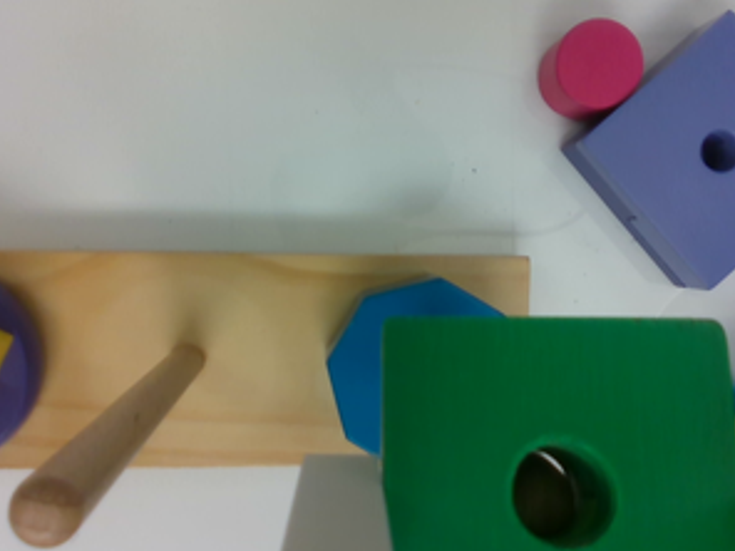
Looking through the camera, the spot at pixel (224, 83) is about 0.311 meters away.
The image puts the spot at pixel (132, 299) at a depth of 0.297 meters.
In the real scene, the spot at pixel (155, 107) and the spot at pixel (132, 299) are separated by 0.078 meters, point to point.
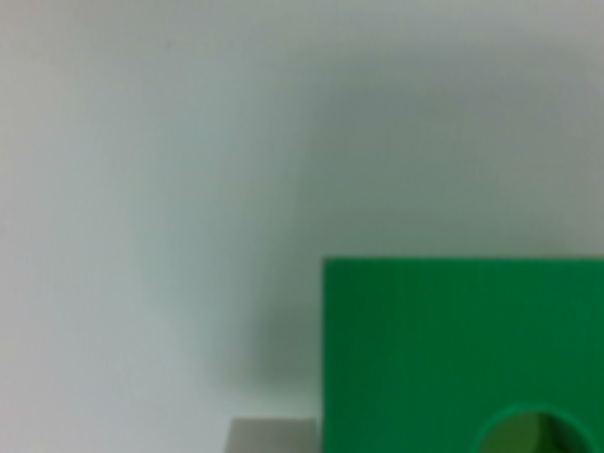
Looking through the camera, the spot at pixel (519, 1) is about 0.168 meters away.
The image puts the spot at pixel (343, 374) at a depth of 0.113 meters.
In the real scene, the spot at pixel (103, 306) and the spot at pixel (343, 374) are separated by 0.071 meters, point to point.
